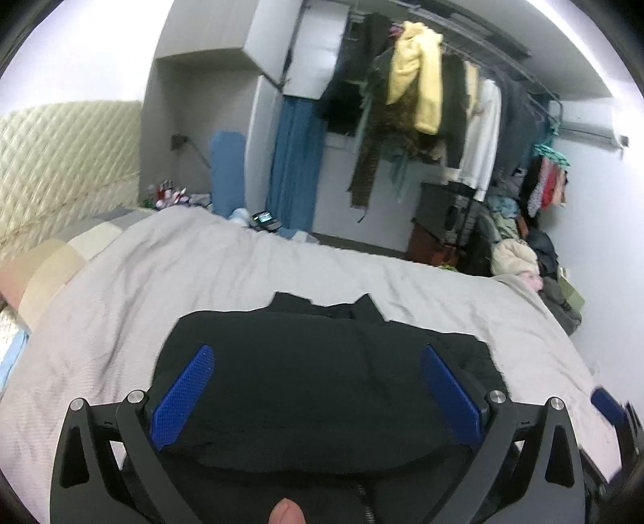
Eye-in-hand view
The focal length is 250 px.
<question>Give the 3D distance separating pixel (164,283) and the pale grey bedspread @ (201,274). Answer in m. Use a full sentence. Don't guess: give None if it isn't shown.</question>
<answer>The direct distance between pixel (164,283) and the pale grey bedspread @ (201,274) works out to 0.102 metres.</answer>
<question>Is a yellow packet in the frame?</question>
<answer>no</answer>
<question>Estimate how far from the lens pixel (228,103) is. Answer in m. Use a full sentence.</question>
<answer>The distance from the camera to pixel (228,103) comes out to 1.055 metres.</answer>
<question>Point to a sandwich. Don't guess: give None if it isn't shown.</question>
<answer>None</answer>
<question>The black garment @ (322,362) closer than 0.1 metres to the lens? Don't guess: give None if it isn't shown.</question>
<answer>no</answer>
